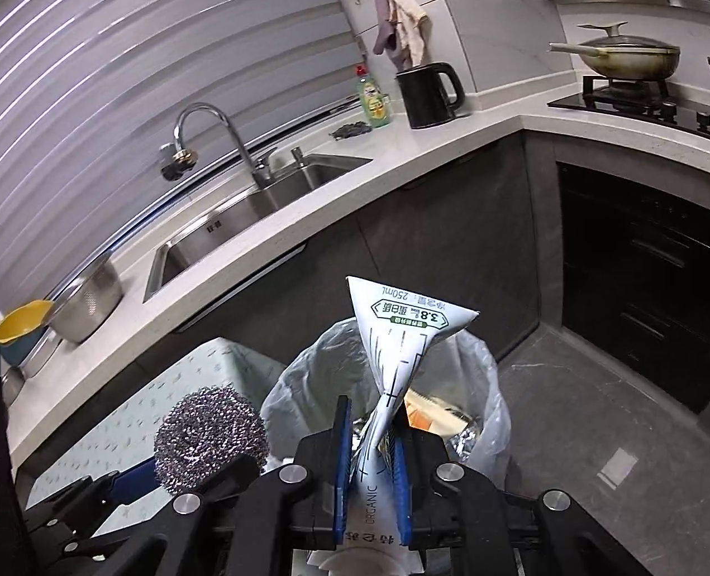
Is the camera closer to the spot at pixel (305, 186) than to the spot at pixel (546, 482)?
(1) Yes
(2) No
2
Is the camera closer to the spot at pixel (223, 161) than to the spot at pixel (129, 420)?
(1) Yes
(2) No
2
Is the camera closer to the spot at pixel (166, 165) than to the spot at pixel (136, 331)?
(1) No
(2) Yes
1
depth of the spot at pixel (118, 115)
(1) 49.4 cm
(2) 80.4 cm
2
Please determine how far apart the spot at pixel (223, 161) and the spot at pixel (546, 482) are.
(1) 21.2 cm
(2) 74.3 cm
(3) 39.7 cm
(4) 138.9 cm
4
